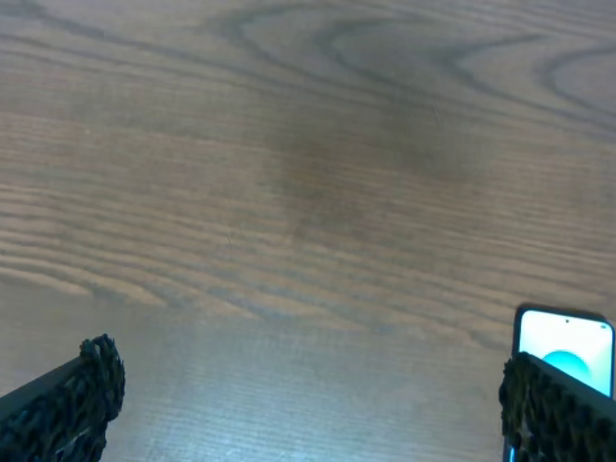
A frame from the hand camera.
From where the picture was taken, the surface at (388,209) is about 34.7 cm away.
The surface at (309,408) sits 31.7 cm from the camera.
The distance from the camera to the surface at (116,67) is 37.0 cm.
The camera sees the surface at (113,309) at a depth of 33.0 cm.
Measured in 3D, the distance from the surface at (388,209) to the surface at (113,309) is 23.5 cm.
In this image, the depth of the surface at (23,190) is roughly 34.8 cm.
